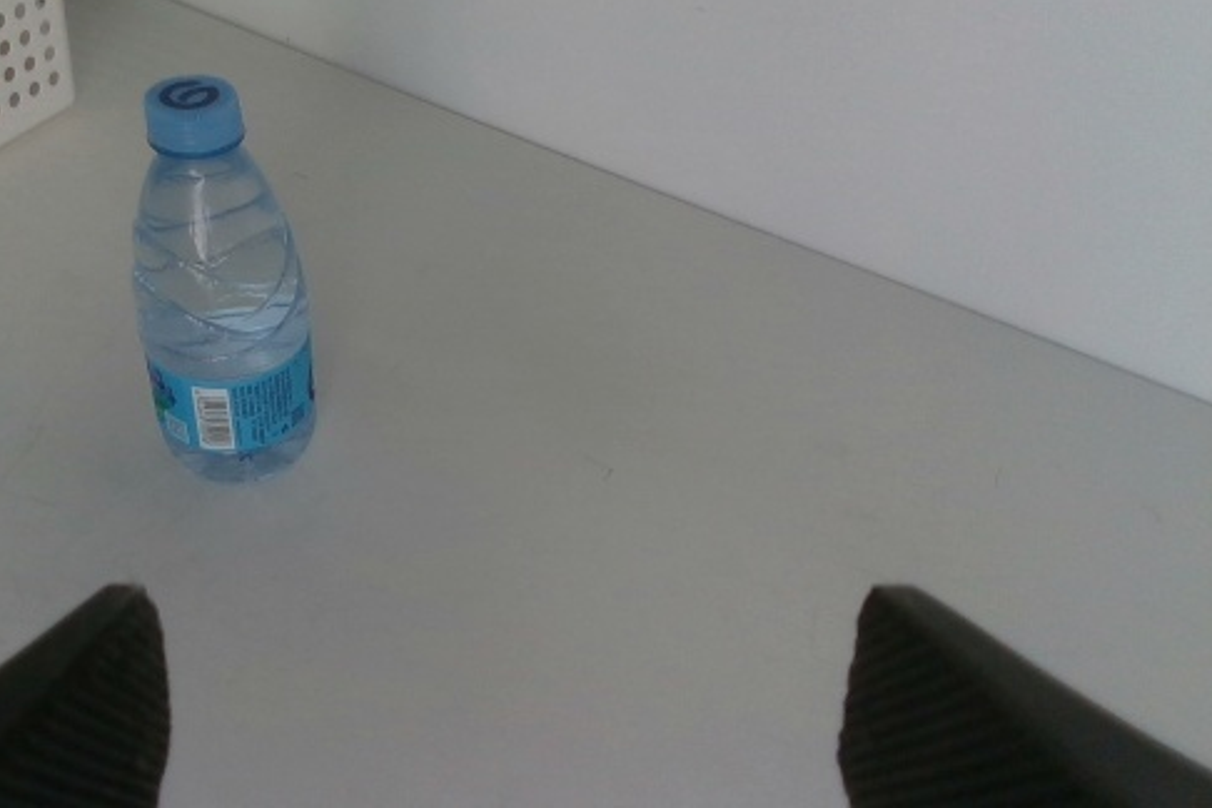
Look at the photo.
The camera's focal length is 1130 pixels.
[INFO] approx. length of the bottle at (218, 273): 163mm.
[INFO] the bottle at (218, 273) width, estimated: 61mm.
